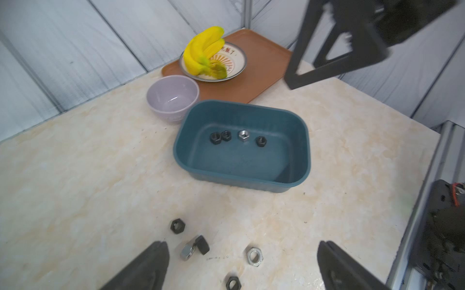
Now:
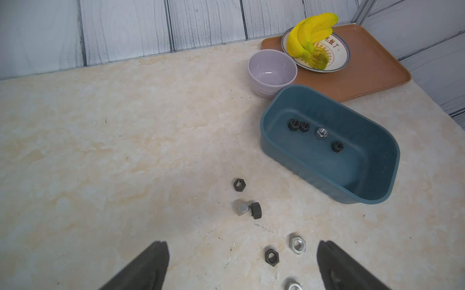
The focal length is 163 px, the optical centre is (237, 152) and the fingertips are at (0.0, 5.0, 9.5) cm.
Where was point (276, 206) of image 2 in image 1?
[224, 228]
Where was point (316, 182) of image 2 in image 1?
[252, 185]
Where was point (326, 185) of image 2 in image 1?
[258, 185]
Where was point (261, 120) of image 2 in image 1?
[173, 151]
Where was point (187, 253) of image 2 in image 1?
out of view
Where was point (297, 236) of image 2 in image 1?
[251, 248]
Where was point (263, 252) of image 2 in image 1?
[224, 285]
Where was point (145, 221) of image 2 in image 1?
out of view
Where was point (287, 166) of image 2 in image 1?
[222, 182]
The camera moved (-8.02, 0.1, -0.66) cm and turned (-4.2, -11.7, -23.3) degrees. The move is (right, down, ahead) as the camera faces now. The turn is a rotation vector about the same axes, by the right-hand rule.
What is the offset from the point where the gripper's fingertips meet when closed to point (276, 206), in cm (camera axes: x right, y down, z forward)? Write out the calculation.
Same point in image 1: (224, 228)
Lens distortion: small
Without the rotation = (224, 228) rotated by (4.2, 11.7, 23.3) degrees = (231, 209)
Shift in x = 231 - 276 = -45 px
Pixels from centre = 231 - 237 = -6 px
Depth = (focal length * move right - pixels from centre * move ahead) / shift = (163 * (-8.02) - (-6) * (-0.66)) / (-45) = (-1307.26 - 3.96) / (-45) = -1311.22 / (-45) = 29.1 cm
Right of the camera ≈ 7.0 cm
Down from the camera ≈ 9.1 cm
From the fingertips = (right, down, depth) - fingertips = (7.0, 9.1, 29.1) - (0.0, 5.0, 9.5) = (7.0, 4.1, 19.6) cm
Between the fingers? no
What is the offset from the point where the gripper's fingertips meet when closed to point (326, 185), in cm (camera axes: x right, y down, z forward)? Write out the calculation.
Same point in image 1: (258, 185)
Lens distortion: small
Without the rotation = (258, 185) rotated by (4.2, 11.7, 23.3) degrees = (279, 187)
Shift in x = 279 - 326 = -47 px
Pixels from centre = 279 - 237 = 42 px
Depth = (focal length * move right - pixels from centre * move ahead) / shift = (163 * (-8.02) - 42 * (-0.66)) / (-47) = (-1307.26 - (-27.72)) / (-47) = -1279.54 / (-47) = 27.2 cm
Right of the camera ≈ 14.7 cm
Down from the camera ≈ 5.2 cm
From the fingertips = (right, down, depth) - fingertips = (14.7, 5.2, 27.2) - (0.0, 5.0, 9.5) = (14.7, 0.2, 17.7) cm
Between the fingers? no
